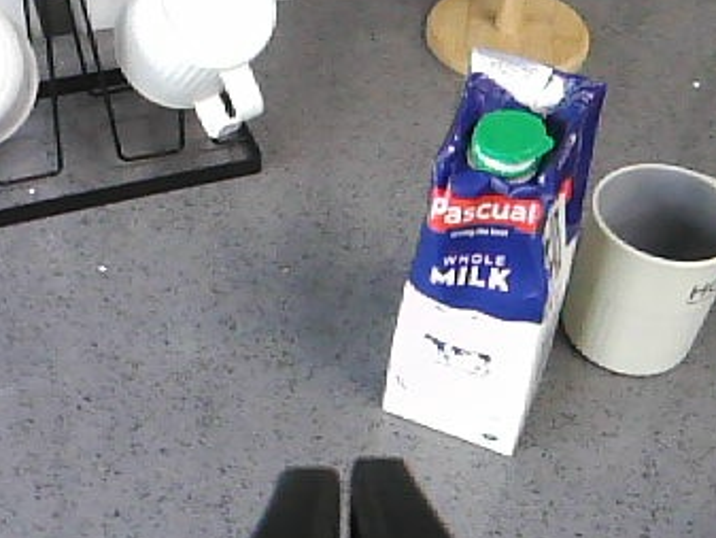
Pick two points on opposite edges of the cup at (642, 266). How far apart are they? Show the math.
Physical span ≈ 12.0 cm
Edges: (595, 362), (691, 170)
Span in pixels = √((691 - 595)² + (362 - 170)²) = 215 px
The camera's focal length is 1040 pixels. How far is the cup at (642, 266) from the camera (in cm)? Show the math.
Distance = focal length × physical span / span in pixels = 1040 × 12.0 / 215 = 58.0 cm
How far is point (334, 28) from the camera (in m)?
0.836
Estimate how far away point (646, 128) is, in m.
0.745
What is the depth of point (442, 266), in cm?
47.7
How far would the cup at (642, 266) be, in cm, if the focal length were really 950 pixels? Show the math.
Distance = focal length × physical span / span in pixels = 950 × 12.0 / 215 = 53.0 cm
